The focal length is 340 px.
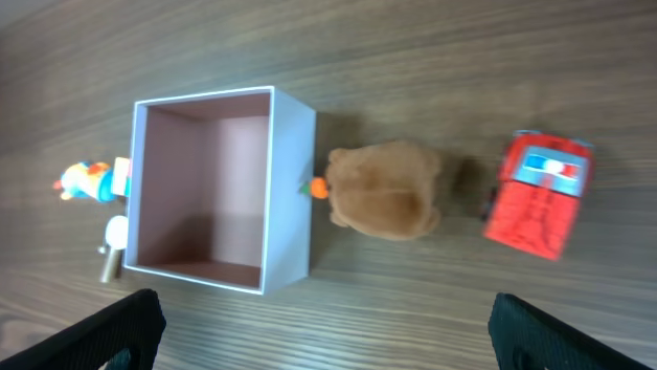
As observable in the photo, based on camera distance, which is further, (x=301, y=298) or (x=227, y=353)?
(x=227, y=353)

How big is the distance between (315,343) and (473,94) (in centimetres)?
30.8

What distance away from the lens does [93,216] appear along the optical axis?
1.773 ft

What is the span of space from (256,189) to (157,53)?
0.277 m

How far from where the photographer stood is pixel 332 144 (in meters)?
0.382

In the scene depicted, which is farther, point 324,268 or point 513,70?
point 324,268

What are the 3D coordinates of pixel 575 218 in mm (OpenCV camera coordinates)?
(211, 28, 288)

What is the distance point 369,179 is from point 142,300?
0.678 feet

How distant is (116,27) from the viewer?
1.790 ft

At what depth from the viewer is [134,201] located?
1.249 ft

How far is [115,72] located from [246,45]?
259 mm

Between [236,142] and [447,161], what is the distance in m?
0.255

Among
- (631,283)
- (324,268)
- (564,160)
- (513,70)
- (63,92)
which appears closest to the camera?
(564,160)

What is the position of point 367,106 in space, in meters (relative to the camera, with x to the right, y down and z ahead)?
(0.043, -0.085, 0.368)

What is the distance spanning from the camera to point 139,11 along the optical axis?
0.525 metres

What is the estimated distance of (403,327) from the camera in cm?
34.0

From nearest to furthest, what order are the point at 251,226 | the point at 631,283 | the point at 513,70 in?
the point at 631,283 < the point at 513,70 < the point at 251,226

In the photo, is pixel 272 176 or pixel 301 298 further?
pixel 301 298

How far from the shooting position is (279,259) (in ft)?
1.067

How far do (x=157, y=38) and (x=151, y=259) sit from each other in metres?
0.331

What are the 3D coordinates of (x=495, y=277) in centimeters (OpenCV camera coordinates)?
(15.2, 8.4, 31.0)

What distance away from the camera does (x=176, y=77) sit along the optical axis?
48.5cm

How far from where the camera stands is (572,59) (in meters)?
0.296
